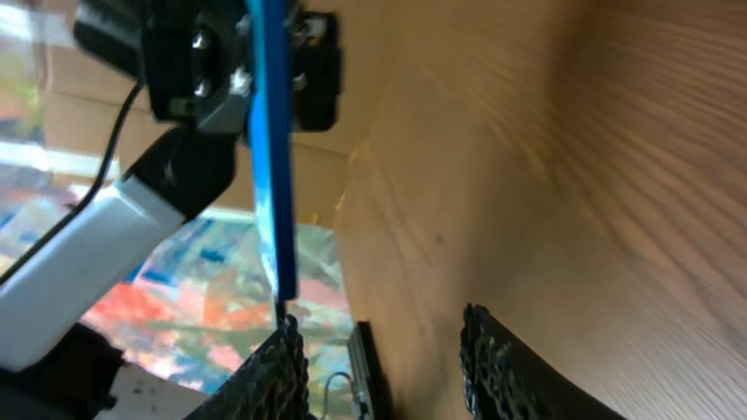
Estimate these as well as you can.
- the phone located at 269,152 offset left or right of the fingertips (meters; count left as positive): +0.03
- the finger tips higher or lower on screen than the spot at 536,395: higher
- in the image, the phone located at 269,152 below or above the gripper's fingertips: above
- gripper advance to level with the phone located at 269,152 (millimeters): 38
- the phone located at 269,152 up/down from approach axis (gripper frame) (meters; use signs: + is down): -0.04
